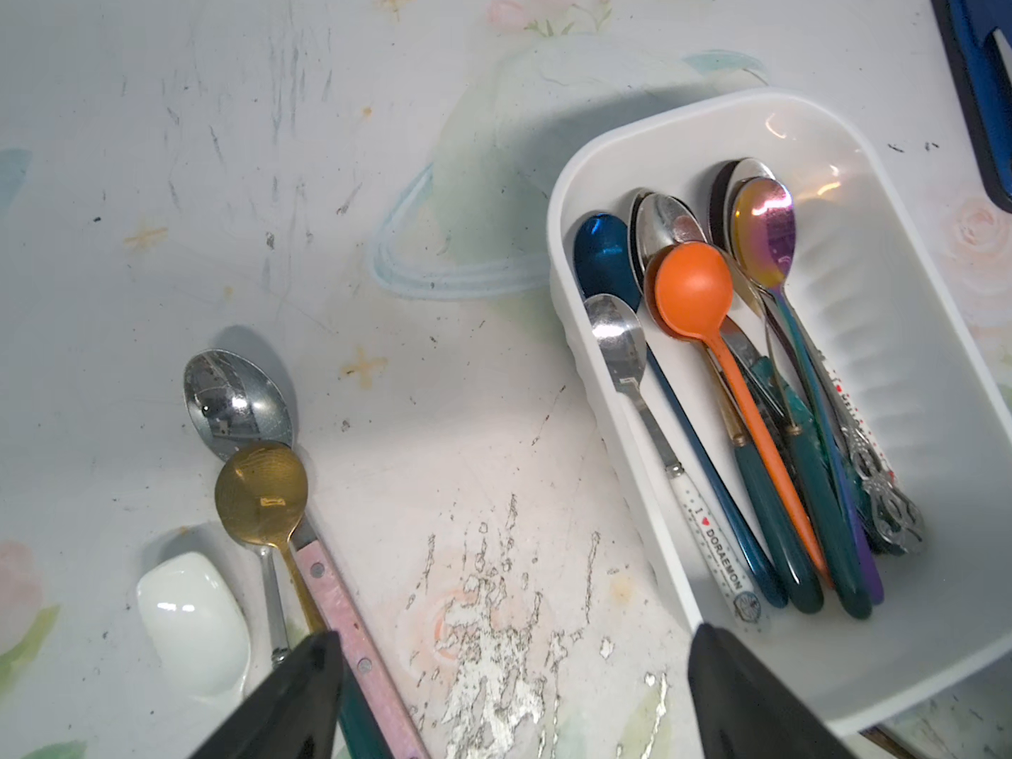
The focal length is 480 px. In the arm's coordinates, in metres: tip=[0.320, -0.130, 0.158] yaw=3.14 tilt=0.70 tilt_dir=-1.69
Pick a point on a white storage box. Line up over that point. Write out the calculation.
White storage box: pixel (941, 427)
Going straight down, the gripper lands at: (489, 539)
Offset right in the picture ≈ 0.212 m
Offset up in the picture ≈ 0.049 m
Picture right, in the arm's axes = (cos(yaw), sin(yaw)) = (cos(3.14), sin(3.14)) = (-1.000, 0.002)
Picture up, in the arm's axes = (-sin(yaw), cos(yaw)) = (-0.002, -1.000)
Move = offset right × picture right + offset up × picture up = 0.212 × (-1.000, 0.002) + 0.049 × (-0.002, -1.000) = (-0.212, -0.049) m
Goal = tip + move = (0.320, -0.130) + (-0.212, -0.049) = (0.108, -0.179) m
Length of the move = √((-0.212)² + (-0.049)²) = 0.218 m
Lined up to begin with (within 0.02 m)? 0.218 ≥ 0.02, so no
